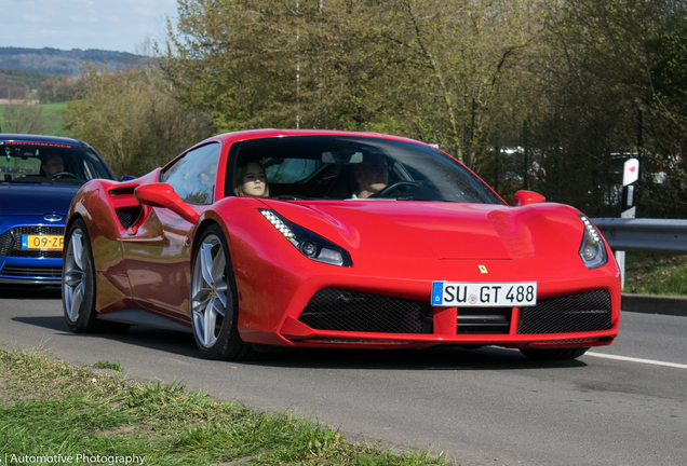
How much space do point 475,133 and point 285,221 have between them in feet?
54.1

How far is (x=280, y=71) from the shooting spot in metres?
30.8

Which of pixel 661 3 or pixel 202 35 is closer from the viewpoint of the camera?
pixel 661 3

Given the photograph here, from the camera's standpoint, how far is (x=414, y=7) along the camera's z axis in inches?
878

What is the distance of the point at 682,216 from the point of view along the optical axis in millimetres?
15148

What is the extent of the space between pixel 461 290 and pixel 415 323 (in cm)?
28

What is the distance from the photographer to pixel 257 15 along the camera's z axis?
31.7 m

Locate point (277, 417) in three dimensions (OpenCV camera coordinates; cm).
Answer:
(-24, 67, 363)

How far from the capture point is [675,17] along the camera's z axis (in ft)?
50.3

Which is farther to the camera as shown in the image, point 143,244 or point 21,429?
point 143,244

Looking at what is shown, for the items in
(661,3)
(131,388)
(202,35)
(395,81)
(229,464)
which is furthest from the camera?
(202,35)

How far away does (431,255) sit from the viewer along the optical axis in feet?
16.3

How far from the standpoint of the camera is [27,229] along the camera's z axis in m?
9.68

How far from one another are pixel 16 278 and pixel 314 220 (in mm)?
5479

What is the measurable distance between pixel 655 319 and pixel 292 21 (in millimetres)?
22794

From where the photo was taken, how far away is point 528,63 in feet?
67.5

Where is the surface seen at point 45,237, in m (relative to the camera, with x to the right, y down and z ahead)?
(-2.90, 0.05, 9.73)

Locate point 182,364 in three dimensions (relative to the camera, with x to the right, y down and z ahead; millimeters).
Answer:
(-871, 708, 5379)

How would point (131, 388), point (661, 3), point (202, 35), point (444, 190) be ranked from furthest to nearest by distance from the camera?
point (202, 35) → point (661, 3) → point (444, 190) → point (131, 388)

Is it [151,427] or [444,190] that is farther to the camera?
[444,190]

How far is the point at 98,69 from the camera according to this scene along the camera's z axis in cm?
7262

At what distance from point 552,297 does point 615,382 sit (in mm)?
541

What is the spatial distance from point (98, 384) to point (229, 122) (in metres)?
33.6
